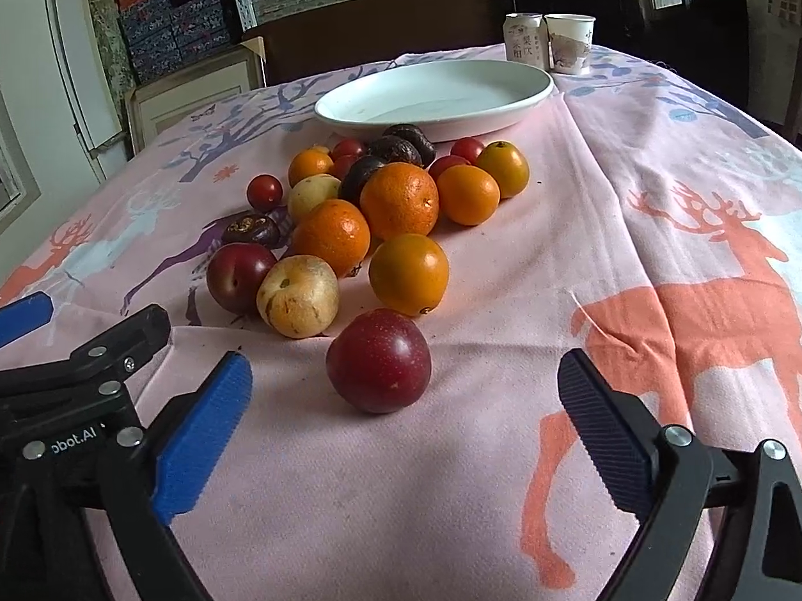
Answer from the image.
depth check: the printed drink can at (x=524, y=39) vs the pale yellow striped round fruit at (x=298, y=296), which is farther The printed drink can
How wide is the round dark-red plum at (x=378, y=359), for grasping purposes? 38 millimeters
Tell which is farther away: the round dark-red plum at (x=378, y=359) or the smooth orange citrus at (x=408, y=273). The smooth orange citrus
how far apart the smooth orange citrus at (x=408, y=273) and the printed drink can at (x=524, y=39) 459 millimeters
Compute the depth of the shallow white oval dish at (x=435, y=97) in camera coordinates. 455 millimeters
